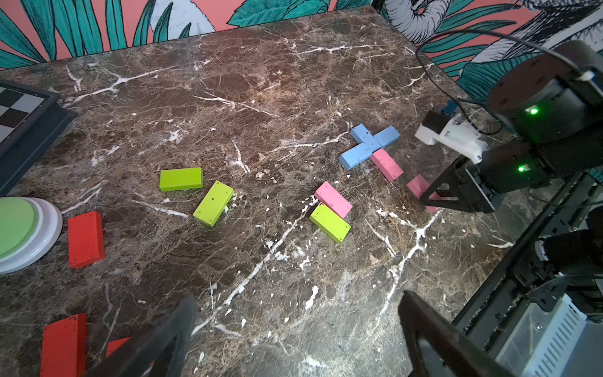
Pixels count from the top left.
The gap from the gripper tips to the lime green block @ (329, 223) is around 24.1 cm.
